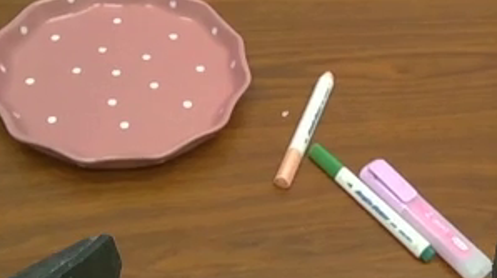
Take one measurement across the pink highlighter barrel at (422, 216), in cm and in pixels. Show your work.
Physical size ≈ 11.7 cm
Edge pixels: (367, 164), (485, 277)
Size in pixels = √((485 - 367)² + (277 - 164)²) = 163 px
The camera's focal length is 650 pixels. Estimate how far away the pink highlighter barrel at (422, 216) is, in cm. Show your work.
Depth = focal length × physical size / size in pixels = 650 × 11.7 / 163 = 46.7 cm
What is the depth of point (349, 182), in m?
0.480
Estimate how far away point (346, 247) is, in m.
0.454
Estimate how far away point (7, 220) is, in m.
0.424
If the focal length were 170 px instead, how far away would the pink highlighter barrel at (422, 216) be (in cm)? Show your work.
Depth = focal length × physical size / size in pixels = 170 × 11.7 / 163 = 12.2 cm
